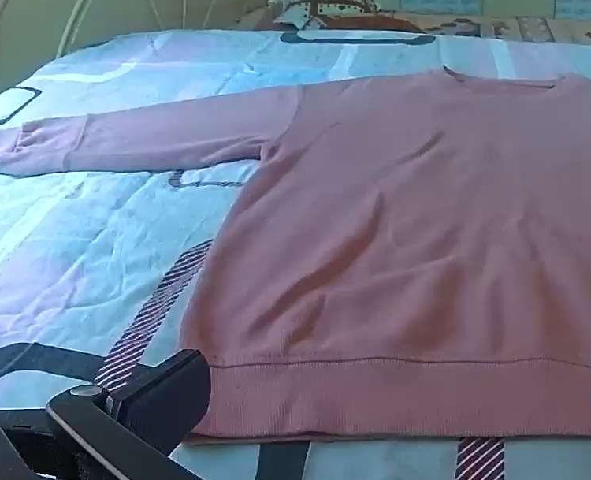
> What's the distance from my viewpoint to point x=84, y=255? Round it.
48 centimetres or so.
> How much distance lies between point x=72, y=5 and point x=61, y=381, point to point? Round it.
That's roughly 112 centimetres.
> Say how far point x=516, y=117 is from point x=26, y=38. Round it.
About 99 centimetres, straight-line.
> What's the range from the camera to point x=516, y=117? Round it.
Depth: 62 centimetres.
